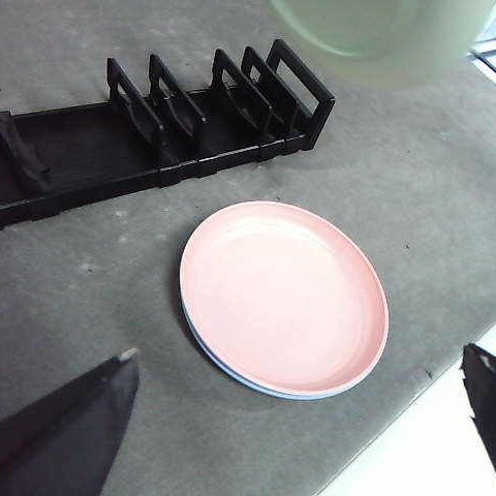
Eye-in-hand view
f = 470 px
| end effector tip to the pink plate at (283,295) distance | 33 cm |
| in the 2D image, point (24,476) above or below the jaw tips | Below |
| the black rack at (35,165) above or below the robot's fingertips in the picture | Above |
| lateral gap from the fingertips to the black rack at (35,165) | Left 25 cm |
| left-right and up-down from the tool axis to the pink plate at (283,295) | Left 2 cm, down 13 cm |
